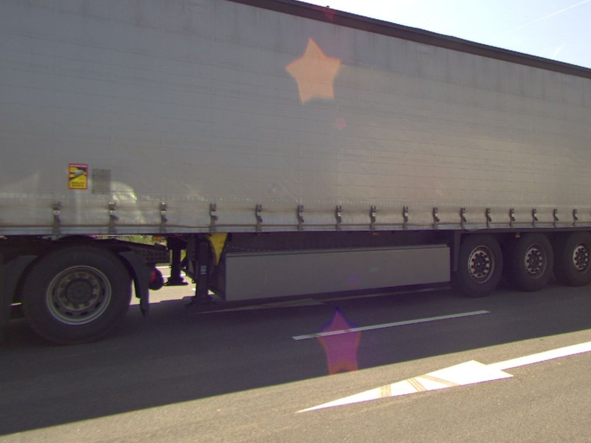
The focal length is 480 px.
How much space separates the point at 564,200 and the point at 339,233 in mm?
4635

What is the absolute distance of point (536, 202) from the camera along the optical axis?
317 inches

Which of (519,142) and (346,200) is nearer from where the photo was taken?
(346,200)

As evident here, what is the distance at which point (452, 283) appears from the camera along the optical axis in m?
8.36

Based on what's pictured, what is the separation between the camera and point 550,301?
7.02 metres

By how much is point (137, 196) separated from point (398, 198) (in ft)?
11.4

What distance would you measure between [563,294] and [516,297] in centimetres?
96

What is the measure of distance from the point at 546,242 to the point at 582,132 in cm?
212

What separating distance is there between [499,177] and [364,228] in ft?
8.42

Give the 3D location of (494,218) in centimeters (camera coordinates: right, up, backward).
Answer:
(327, 5, -759)

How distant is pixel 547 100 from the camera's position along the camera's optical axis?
8054 mm

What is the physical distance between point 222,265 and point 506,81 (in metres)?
5.45

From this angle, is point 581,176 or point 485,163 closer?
point 485,163

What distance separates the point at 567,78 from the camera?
8.22m

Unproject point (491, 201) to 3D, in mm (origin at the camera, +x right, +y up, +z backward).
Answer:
(3230, 322, -7615)

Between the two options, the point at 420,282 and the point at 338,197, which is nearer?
the point at 338,197

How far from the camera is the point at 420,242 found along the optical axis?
6.97m

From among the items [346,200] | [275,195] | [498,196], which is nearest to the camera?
[275,195]

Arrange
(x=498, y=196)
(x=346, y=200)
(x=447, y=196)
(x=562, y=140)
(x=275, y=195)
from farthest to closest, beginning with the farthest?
(x=562, y=140) → (x=498, y=196) → (x=447, y=196) → (x=346, y=200) → (x=275, y=195)

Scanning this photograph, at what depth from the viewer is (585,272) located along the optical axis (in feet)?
28.7

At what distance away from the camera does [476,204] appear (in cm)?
744

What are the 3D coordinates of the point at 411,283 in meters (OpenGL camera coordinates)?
(2.08, -1.07, -8.47)

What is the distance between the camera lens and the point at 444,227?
25.6ft
